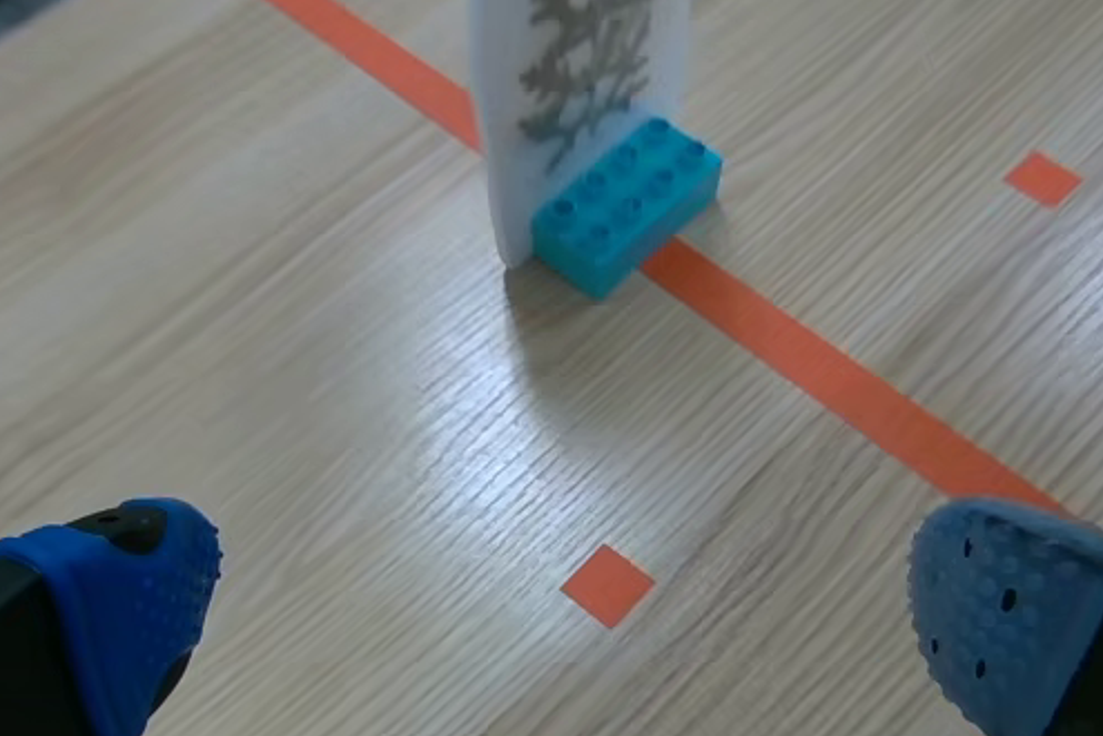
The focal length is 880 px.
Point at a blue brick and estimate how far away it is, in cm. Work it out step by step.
Pixel: (654, 184)
Edges: (555, 268), (699, 141)
Size in pixels = sqrt((699 - 555)^2 + (268 - 141)^2) = 192 px
Actual size ≈ 6.5 cm
Distance = focal length * actual size / size in pixels = 880 * 6.5 / 192 = 29.8 cm
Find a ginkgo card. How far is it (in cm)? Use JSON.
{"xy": [580, 32], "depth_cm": 24.3}
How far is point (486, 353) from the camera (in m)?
0.293
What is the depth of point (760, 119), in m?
0.318
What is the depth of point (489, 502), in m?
0.271
